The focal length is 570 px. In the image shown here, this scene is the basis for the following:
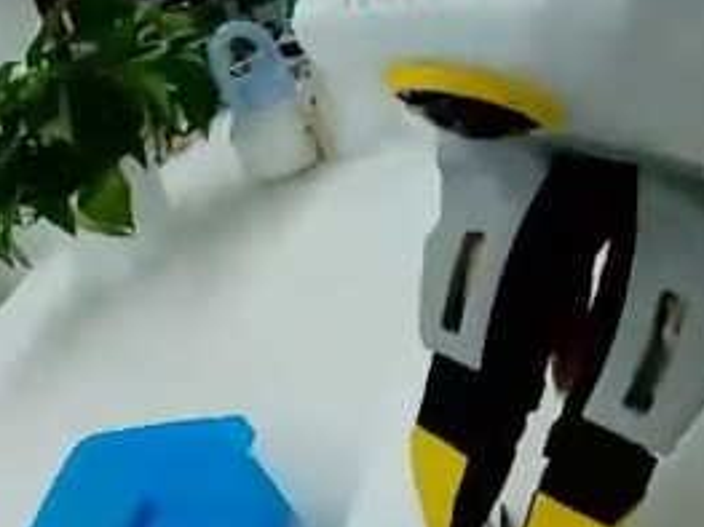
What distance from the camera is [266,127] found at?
0.64 m

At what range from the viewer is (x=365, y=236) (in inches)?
17.04

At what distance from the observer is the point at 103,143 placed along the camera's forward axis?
519 millimetres

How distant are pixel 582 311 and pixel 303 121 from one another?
21.50 inches

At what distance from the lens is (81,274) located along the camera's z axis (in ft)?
2.48

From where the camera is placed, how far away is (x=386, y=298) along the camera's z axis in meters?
0.34

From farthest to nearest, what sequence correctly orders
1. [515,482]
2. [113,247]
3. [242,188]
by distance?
[242,188] → [113,247] → [515,482]

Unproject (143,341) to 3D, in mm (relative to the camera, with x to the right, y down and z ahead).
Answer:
(-175, 52, 450)

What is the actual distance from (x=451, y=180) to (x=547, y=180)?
0.03 meters

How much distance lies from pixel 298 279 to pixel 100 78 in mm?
310

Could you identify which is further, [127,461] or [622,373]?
[127,461]

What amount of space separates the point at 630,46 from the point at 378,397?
0.23 meters

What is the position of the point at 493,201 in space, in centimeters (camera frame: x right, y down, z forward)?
(3.3, -1.5, 13.2)

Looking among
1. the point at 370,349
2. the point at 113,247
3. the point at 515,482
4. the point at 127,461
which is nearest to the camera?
the point at 515,482

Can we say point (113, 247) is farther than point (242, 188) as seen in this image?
No

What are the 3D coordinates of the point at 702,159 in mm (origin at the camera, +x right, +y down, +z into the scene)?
(47, -18, 69)

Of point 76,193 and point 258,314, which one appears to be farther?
point 76,193

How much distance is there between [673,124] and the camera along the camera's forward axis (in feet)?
0.22

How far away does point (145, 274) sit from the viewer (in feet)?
1.95

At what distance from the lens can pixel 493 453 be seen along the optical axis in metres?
0.14

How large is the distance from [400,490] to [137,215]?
1.538 ft

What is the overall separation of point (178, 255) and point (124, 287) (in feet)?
0.23

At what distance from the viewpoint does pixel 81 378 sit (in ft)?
1.49
